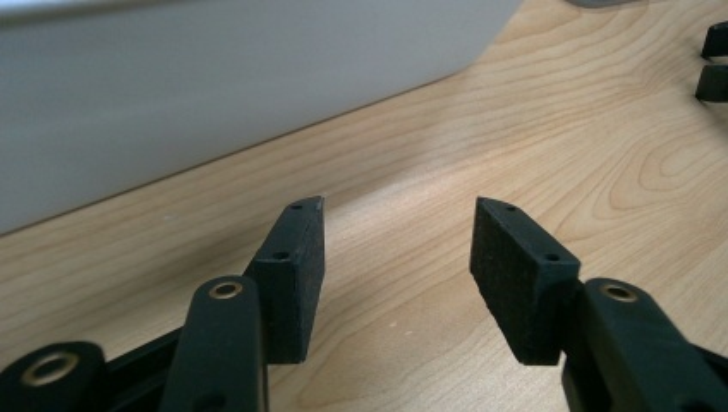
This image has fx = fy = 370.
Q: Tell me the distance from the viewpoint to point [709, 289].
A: 18.3 cm.
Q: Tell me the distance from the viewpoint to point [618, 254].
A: 17.6 cm.
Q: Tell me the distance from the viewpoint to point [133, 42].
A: 7.5 cm.
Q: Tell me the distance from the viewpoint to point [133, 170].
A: 11.6 cm.
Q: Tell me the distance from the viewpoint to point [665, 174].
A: 21.0 cm.
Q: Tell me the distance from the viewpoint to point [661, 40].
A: 27.4 cm.
